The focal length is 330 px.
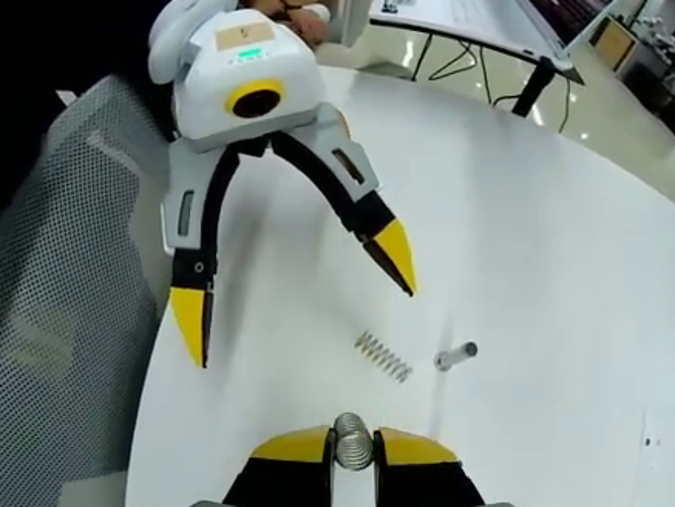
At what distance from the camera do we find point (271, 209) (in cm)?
32.8

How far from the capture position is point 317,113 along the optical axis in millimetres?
179

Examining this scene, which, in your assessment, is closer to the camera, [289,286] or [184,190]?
[184,190]

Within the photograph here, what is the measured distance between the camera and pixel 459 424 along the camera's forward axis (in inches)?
9.48

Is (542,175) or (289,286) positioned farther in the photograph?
(542,175)

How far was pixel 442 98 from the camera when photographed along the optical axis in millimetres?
446

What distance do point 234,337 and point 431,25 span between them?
1.321 feet

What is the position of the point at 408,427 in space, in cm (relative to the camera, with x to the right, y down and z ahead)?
(5.9, 14.3, 23.9)

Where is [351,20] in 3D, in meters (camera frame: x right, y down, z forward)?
(0.073, -1.496, 1.708)

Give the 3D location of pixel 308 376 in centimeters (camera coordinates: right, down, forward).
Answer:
(-2.5, 10.1, 25.5)

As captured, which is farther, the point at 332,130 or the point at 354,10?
the point at 354,10

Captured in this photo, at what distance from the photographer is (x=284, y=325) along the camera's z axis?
274 millimetres

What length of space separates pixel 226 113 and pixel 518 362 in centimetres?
31.1

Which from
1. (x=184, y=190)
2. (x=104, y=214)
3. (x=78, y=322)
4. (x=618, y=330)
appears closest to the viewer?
(x=184, y=190)

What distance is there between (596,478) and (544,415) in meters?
0.124

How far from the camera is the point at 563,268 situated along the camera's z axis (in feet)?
1.057

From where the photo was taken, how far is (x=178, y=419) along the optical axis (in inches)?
9.01

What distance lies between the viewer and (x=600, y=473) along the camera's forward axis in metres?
0.208

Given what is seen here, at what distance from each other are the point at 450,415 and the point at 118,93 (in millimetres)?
400

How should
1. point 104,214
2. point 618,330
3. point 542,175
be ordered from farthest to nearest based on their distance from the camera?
point 542,175 > point 618,330 > point 104,214

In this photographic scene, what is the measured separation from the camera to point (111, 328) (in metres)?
0.239

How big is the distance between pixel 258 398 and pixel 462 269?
0.741 feet

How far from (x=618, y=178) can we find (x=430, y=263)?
0.466 meters
